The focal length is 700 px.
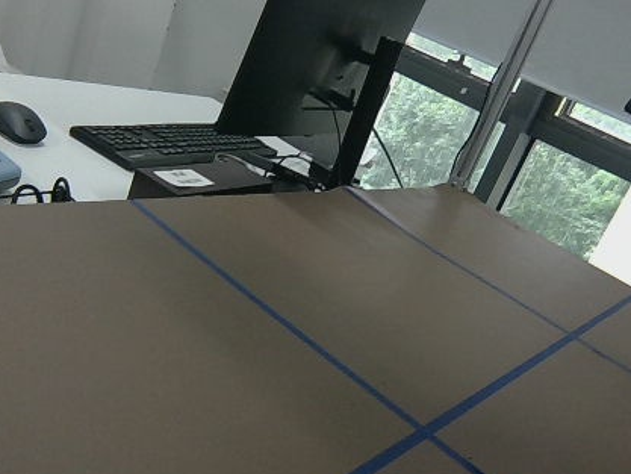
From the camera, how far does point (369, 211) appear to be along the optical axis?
1.029 meters

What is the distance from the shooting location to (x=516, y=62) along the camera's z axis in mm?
1307

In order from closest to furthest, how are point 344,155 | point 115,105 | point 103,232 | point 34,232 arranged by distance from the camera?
point 34,232 → point 103,232 → point 344,155 → point 115,105

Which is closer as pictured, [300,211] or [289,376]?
[289,376]

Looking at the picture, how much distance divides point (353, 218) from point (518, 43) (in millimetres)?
570

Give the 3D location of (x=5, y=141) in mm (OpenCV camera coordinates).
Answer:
(-456, -141, 1041)

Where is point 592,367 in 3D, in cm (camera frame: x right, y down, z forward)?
(32.3, 15.2, 81.3)

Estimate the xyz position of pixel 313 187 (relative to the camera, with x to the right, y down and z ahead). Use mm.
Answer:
(-3, -89, 1245)

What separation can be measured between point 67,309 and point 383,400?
0.858 ft

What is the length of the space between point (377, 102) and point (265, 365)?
0.712 m

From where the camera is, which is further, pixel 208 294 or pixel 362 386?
pixel 208 294

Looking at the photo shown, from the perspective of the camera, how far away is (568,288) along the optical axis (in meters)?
1.051

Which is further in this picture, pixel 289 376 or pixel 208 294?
pixel 208 294

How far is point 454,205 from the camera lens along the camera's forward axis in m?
1.246

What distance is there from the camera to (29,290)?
1.774 ft

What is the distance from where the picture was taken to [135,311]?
566mm

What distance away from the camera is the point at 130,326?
1.795 ft

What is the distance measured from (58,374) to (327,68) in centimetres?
77.8

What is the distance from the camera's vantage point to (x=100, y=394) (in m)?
0.463

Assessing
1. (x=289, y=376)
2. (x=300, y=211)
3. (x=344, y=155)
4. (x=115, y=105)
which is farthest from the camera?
(x=115, y=105)

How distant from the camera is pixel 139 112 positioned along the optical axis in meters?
1.419

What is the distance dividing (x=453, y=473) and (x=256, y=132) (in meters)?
0.653

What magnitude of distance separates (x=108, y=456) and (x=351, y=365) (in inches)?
9.90
